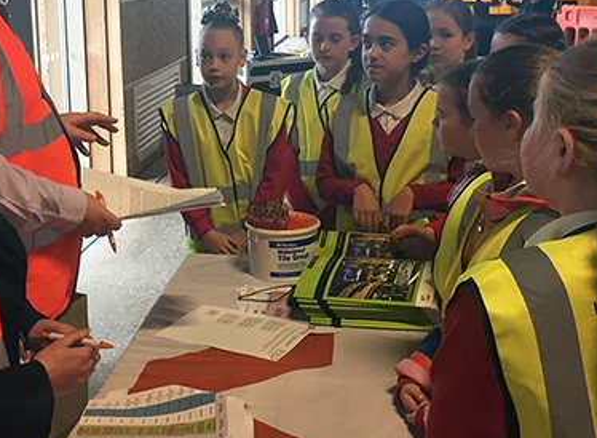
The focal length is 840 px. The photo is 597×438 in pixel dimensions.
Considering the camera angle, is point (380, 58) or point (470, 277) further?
point (380, 58)

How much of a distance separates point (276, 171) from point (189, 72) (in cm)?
408

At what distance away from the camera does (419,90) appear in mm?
2609

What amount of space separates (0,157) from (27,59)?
26 centimetres

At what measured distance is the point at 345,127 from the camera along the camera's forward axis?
262 cm

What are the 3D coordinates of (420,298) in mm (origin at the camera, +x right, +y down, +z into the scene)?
(244, 157, 1752)

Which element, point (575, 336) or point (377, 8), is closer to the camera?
point (575, 336)

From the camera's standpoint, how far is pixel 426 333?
1.75 metres

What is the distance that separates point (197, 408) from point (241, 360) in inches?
8.9

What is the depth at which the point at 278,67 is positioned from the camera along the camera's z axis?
4138mm

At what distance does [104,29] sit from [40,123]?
2962mm

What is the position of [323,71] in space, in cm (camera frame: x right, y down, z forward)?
(9, -55, 311)

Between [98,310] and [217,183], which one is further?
[98,310]

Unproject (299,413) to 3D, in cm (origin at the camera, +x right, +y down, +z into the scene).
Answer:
(0, 33, 145)

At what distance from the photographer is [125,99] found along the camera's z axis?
491 cm

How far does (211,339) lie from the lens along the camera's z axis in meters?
1.72

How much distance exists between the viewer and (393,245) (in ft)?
6.67

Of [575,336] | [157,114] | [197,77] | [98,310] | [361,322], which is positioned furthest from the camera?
[197,77]

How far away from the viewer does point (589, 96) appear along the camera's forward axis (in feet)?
3.39

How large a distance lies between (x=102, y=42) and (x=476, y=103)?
11.6 ft

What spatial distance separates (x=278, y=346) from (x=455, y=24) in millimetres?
2024

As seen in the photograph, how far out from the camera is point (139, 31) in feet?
17.0

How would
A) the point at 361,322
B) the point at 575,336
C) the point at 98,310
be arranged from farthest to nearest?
the point at 98,310 → the point at 361,322 → the point at 575,336
